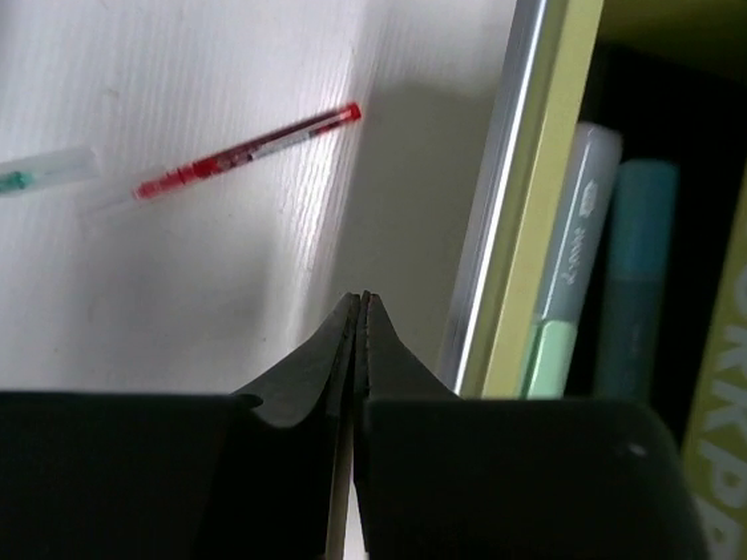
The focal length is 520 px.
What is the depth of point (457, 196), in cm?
28.4
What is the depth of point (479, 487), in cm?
3.1
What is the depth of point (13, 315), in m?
0.241
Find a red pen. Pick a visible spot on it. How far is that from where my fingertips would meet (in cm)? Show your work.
Where the fingertips would meet: at (361, 306), depth ≈ 14.9 cm
Red pen: at (310, 128), depth ≈ 26.1 cm
Ahead = object depth - fingertip depth = 26.1 - 14.9 = 11.2 cm
Right of the fingertips ≈ -3.0 cm
Down from the fingertips ≈ -7.7 cm
Total distance = √(ahead² + right² + down²) = √(11.2² + (-3.0)² + (-7.7)²) = 13.9 cm
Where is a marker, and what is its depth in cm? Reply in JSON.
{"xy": [597, 146], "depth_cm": 19.1}
